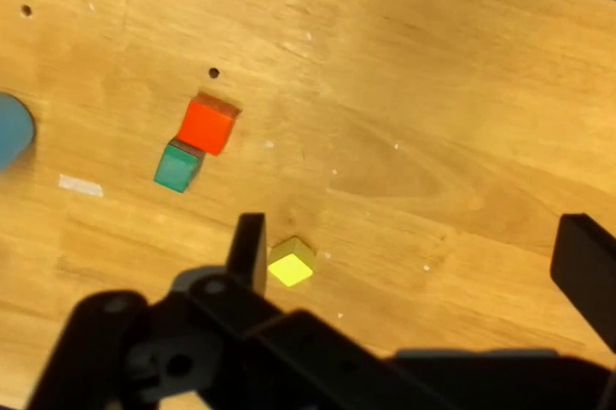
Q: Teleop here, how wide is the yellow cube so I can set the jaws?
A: I'd say 0.040 meters.
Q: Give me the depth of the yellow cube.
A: The depth is 0.483 meters.
